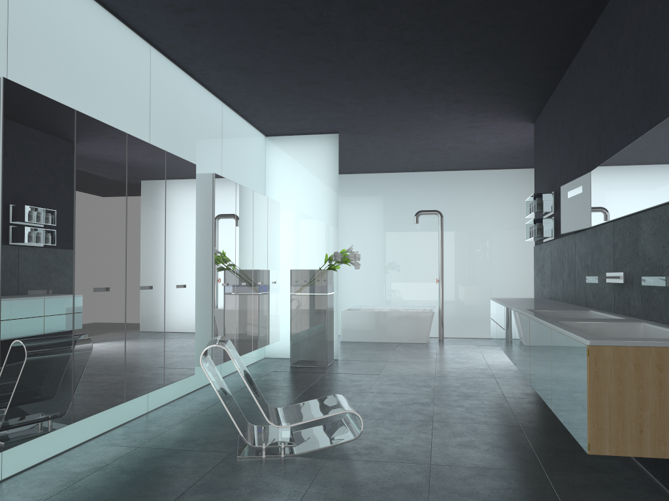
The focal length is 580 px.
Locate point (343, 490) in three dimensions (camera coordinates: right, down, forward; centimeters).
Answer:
(6, 148, 376)

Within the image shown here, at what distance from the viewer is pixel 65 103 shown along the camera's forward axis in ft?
15.1

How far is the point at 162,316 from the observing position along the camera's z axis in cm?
536

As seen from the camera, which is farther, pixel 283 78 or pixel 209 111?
pixel 209 111

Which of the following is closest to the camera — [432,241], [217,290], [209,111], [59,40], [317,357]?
[59,40]

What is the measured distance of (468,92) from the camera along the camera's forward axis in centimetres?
755

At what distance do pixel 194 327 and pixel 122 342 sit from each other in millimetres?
1393

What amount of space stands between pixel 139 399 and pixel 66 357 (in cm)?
187

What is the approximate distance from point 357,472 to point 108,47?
421 cm

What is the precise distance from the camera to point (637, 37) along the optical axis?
4308 millimetres

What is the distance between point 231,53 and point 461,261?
8165 mm

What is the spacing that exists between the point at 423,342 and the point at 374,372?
3827 millimetres

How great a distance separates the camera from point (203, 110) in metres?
7.30

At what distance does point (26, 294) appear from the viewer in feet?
11.8

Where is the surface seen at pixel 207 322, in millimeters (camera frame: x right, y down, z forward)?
(-1447, 678, 6598)

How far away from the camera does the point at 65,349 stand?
13.1ft

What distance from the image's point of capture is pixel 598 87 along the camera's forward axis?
5398 mm

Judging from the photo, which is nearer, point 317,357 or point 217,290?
point 217,290

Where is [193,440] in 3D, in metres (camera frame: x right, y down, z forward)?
(-1.20, 1.50, 4.92)

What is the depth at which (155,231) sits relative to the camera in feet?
17.2

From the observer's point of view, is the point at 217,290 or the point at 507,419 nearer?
the point at 507,419

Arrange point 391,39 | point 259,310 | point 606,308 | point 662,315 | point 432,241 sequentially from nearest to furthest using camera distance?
point 662,315 < point 606,308 < point 391,39 < point 259,310 < point 432,241

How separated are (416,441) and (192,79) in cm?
490
